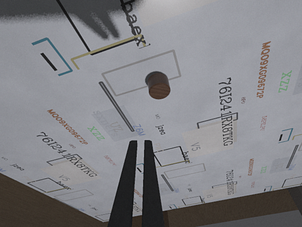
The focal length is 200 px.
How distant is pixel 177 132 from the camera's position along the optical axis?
1.068 ft

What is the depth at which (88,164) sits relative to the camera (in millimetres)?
379

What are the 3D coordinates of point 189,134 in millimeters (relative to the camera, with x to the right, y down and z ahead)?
(64, 34, 331)

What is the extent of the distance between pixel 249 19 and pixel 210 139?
206mm

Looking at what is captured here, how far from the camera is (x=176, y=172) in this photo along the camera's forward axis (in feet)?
1.428

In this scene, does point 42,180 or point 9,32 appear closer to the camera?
point 9,32

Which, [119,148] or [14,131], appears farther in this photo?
[119,148]

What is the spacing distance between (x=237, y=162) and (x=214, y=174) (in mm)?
64

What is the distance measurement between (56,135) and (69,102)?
0.260 ft

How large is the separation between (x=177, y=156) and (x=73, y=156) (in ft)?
0.627

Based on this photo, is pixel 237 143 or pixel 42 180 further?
pixel 42 180

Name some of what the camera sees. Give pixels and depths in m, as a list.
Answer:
- cylinder [158,86]: 0.223 m

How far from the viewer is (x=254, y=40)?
214 mm

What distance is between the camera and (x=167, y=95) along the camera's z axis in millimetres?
234

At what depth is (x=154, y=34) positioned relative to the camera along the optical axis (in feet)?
0.654

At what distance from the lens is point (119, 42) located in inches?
7.99

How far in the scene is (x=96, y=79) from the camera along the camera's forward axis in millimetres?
234

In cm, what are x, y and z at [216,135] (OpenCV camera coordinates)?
(11.3, 3.9, 34.2)
